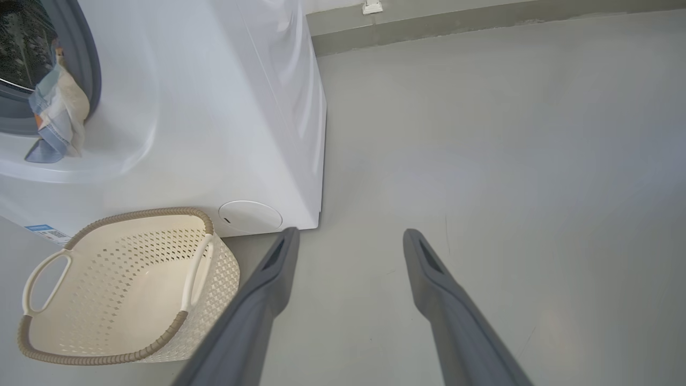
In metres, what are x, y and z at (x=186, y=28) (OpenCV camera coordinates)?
(-0.139, -0.146, 0.223)

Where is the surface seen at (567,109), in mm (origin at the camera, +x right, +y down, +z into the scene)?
(517, -197, 592)

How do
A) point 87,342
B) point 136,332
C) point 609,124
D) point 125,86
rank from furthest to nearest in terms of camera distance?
point 609,124
point 136,332
point 87,342
point 125,86

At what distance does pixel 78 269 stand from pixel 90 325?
0.10 metres

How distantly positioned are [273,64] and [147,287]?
19.67 inches

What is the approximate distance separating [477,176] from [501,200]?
69 millimetres

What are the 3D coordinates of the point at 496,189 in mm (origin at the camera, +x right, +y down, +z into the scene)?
(290, -9, 500)

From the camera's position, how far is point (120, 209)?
1.444 ft

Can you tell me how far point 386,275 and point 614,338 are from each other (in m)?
0.31

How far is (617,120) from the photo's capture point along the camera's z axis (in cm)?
54.5

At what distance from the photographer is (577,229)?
424 millimetres

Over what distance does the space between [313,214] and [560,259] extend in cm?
40.6

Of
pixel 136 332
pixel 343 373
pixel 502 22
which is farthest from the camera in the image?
pixel 502 22

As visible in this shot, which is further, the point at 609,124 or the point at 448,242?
the point at 609,124

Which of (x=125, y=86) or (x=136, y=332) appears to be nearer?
(x=125, y=86)

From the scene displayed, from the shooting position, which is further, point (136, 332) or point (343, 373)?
point (136, 332)

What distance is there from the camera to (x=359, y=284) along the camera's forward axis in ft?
1.44

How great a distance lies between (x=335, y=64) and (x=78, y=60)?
74.8 cm

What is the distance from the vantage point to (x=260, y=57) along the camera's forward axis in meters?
0.30

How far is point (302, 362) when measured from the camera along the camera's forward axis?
385 millimetres

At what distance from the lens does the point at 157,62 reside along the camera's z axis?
245 millimetres

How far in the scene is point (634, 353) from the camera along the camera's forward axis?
1.024 ft

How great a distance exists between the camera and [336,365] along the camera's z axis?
373mm
